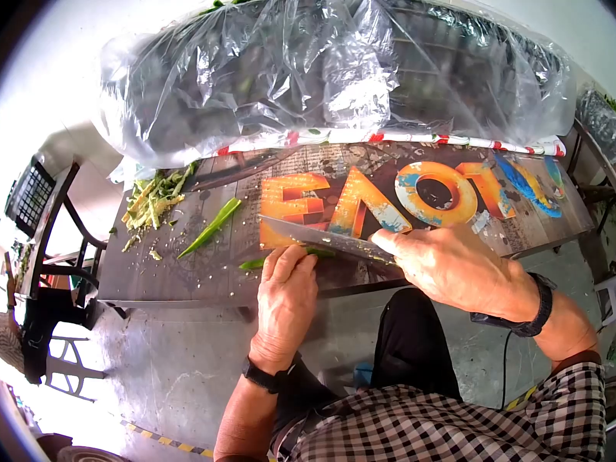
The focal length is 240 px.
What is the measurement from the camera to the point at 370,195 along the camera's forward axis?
1.175 feet

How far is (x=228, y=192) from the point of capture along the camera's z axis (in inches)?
15.78

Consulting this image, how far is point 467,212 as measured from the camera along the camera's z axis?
0.324 meters

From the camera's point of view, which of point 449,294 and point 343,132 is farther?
point 343,132

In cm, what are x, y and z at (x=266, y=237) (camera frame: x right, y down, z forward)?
(-6.1, 0.9, 34.4)

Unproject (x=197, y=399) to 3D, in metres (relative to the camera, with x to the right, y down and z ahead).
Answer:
(-0.562, 0.805, 0.841)

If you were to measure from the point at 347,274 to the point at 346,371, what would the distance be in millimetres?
760

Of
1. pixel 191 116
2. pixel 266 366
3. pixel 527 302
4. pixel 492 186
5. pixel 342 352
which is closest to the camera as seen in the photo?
pixel 527 302

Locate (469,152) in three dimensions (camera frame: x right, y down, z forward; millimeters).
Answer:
(334, -168, 390)

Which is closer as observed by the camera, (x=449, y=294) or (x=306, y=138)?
(x=449, y=294)

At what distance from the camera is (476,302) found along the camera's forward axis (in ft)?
0.505

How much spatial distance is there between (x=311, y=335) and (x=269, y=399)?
2.334 ft

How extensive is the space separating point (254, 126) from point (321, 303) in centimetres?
72.1

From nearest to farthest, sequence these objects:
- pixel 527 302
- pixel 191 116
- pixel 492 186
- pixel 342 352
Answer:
pixel 527 302, pixel 492 186, pixel 191 116, pixel 342 352

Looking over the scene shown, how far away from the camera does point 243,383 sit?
245 mm

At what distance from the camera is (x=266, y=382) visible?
24.2cm

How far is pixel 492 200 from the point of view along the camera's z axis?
0.329 metres

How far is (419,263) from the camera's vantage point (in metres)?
0.175

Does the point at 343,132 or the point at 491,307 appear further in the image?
the point at 343,132

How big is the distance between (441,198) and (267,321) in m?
0.320

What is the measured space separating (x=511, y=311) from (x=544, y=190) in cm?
44.3

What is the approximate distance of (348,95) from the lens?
346 millimetres

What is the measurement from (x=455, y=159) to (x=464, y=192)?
8.6cm
